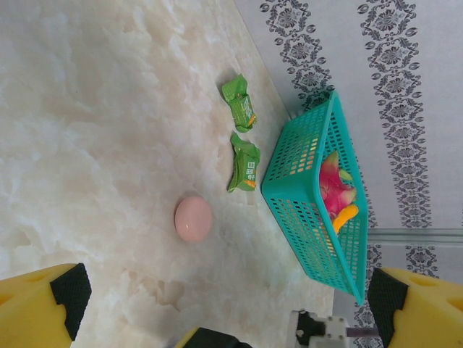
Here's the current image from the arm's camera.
What is the separation between the fingertips and the pink dragon fruit at <338, 195>, in inches? No need to be exact.
18
